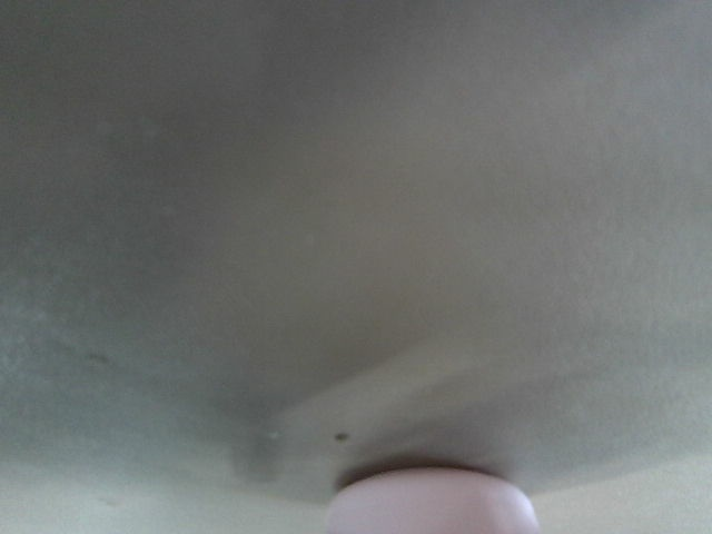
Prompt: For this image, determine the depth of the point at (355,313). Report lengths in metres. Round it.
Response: 0.08 metres.

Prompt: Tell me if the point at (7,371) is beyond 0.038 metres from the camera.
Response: Yes.

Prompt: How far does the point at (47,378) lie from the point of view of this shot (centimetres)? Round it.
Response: 10 centimetres.

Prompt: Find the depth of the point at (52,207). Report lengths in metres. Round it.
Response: 0.06 metres.

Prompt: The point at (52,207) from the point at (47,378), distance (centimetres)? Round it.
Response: 5 centimetres.

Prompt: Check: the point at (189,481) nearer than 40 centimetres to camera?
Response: Yes.

